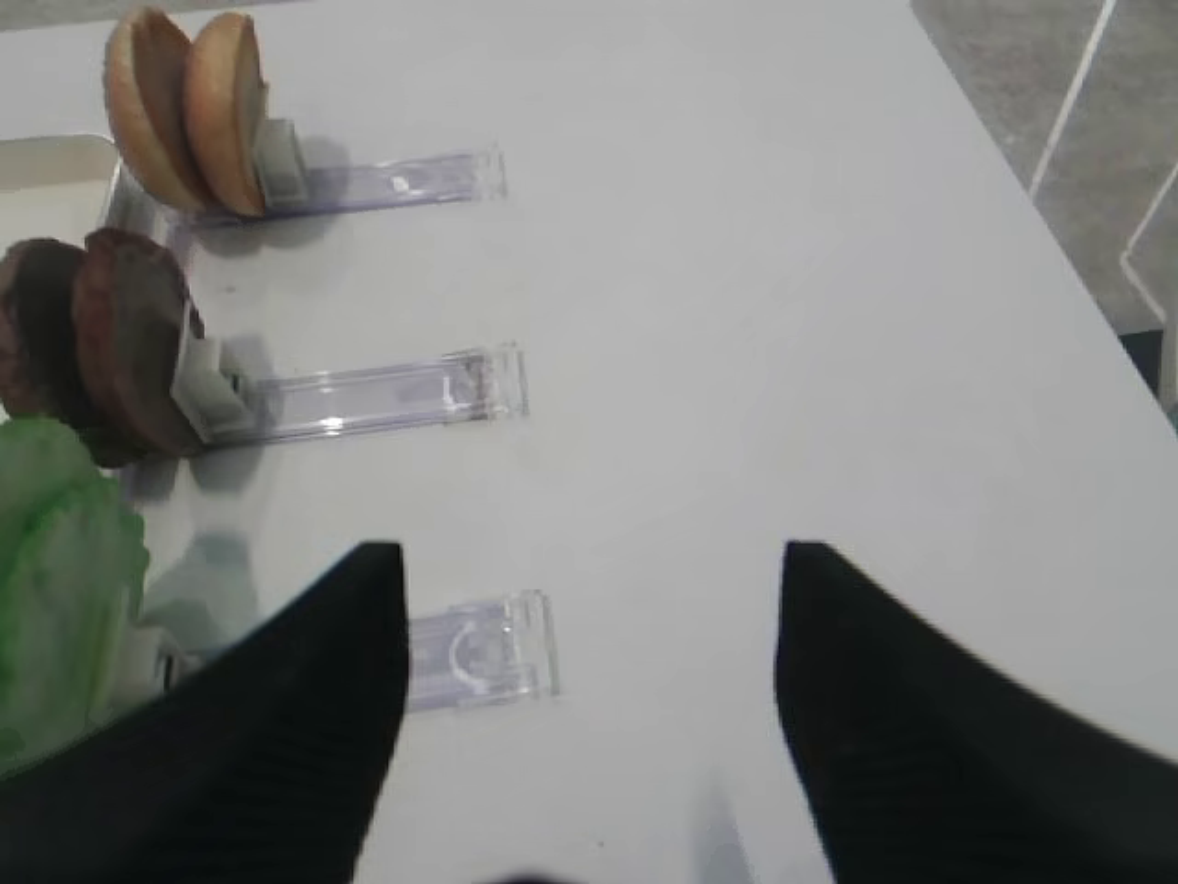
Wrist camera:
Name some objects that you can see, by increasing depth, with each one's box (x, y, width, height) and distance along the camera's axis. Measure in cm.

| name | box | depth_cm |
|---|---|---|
| clear plastic rail | [407, 591, 153, 122] | 33.7 |
| brown toy meat patty | [72, 228, 130, 229] | 34.1 |
| toy burger bun | [103, 7, 112, 205] | 41.0 |
| clear plastic rail | [208, 344, 320, 102] | 41.4 |
| toy burger bun | [184, 13, 83, 202] | 41.6 |
| clear plastic rail | [193, 147, 313, 81] | 47.6 |
| white tray | [0, 134, 120, 115] | 50.6 |

